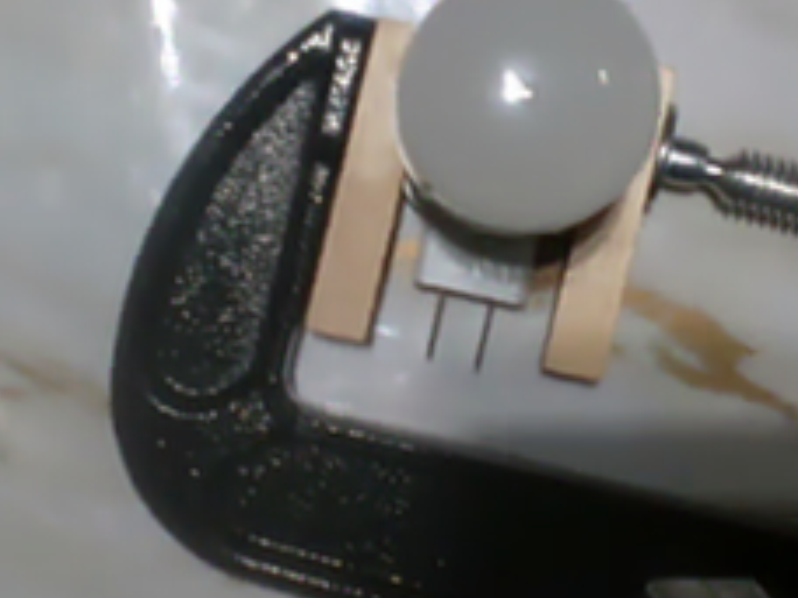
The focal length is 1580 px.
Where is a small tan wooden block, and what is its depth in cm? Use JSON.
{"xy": [596, 302], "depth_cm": 37.3}
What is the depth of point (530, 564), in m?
0.385
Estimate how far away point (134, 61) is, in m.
0.389
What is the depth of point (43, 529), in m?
0.391
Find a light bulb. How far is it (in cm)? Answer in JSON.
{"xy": [526, 99], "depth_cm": 27.9}
